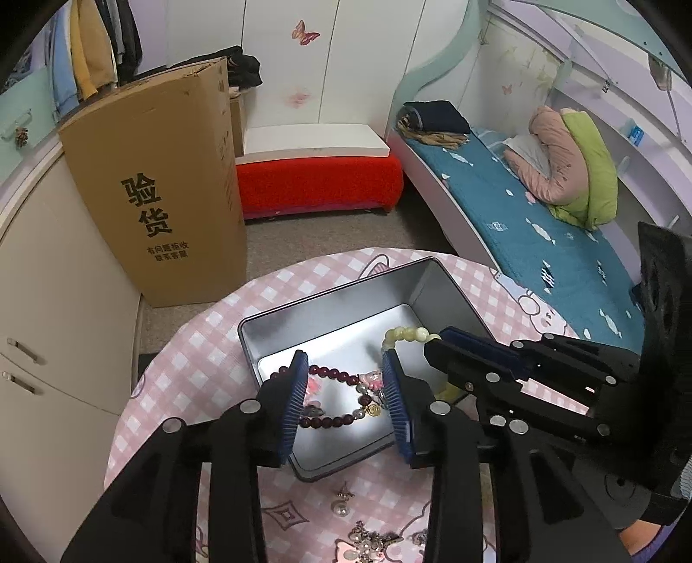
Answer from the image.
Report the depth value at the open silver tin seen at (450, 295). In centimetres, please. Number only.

18.7

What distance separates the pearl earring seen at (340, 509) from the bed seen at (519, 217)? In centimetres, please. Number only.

114.1

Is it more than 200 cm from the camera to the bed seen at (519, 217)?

no

